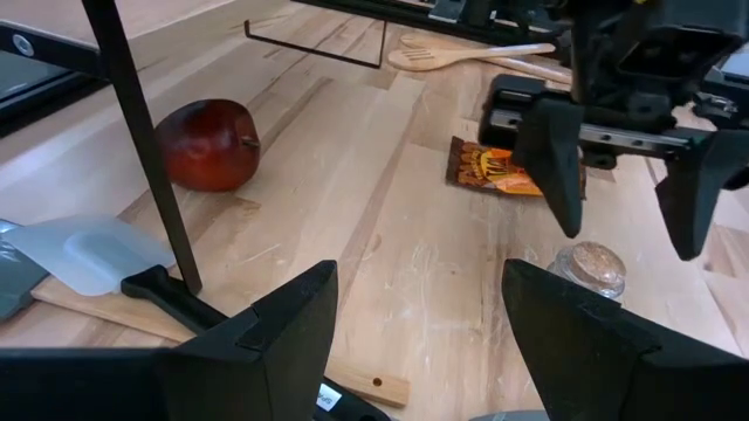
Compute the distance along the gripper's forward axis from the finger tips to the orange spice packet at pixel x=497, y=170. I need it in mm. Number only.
256
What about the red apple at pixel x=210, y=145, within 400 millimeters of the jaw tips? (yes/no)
Yes
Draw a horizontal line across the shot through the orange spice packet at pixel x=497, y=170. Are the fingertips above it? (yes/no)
No
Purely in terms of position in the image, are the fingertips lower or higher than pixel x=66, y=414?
Higher
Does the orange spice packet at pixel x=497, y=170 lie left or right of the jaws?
right
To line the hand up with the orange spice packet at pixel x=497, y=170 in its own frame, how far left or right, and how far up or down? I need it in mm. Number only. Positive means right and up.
103, -27
